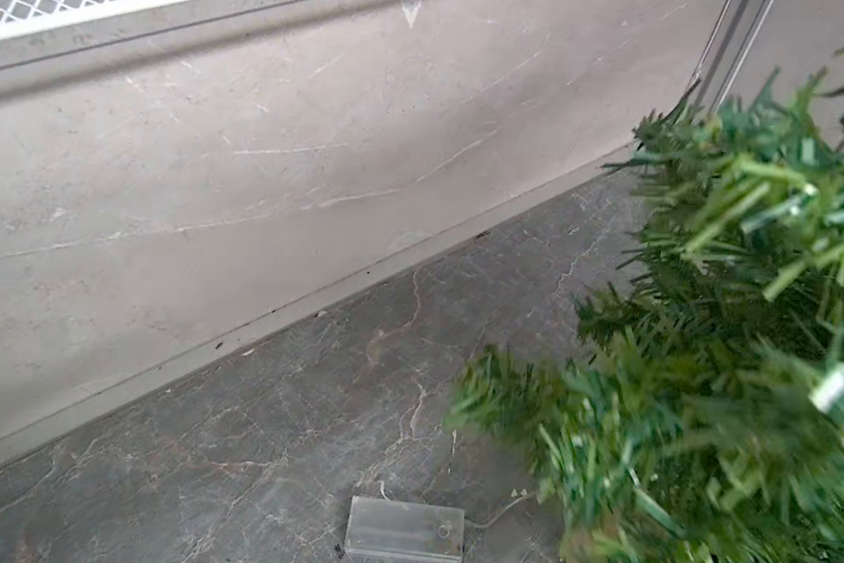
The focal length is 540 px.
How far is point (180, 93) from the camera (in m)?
0.33
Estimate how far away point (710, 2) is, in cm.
58.3
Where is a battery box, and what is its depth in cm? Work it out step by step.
Location: (403, 539)
Edges: (346, 524), (464, 539)
Size in pixels = sqrt((464 - 346)^2 + (539 - 524)^2) = 119 px
Physical size ≈ 8.2 cm
Depth = focal length * physical size / size in pixels = 540 * 8.2 / 119 = 37.2 cm
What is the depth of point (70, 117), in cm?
30.0
